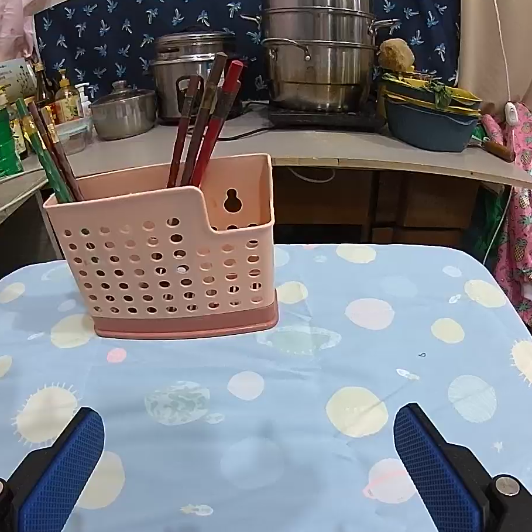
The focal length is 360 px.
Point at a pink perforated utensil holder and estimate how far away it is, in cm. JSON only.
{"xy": [181, 262], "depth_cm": 28.5}
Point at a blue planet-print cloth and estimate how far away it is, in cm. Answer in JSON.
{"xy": [249, 526], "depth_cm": 20.1}
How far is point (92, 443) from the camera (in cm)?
10.0
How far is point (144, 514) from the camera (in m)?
0.208
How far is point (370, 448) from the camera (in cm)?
23.5
